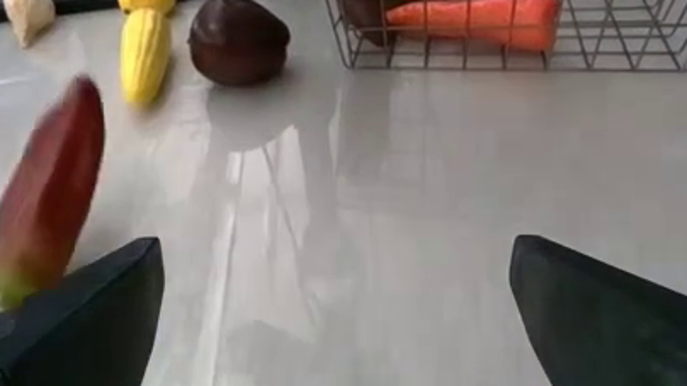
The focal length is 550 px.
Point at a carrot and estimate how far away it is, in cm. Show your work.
Pixel: (509, 19)
Endpoints: (388, 22), (556, 22)
Span in pixels = 556 - 388 = 168 px
Actual span ≈ 11.9 cm
Depth = focal length * actual span / span in pixels = 550 * 11.9 / 168 = 39.0 cm
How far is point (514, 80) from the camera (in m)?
0.392
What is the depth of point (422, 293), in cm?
26.4
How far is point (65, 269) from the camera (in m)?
0.309
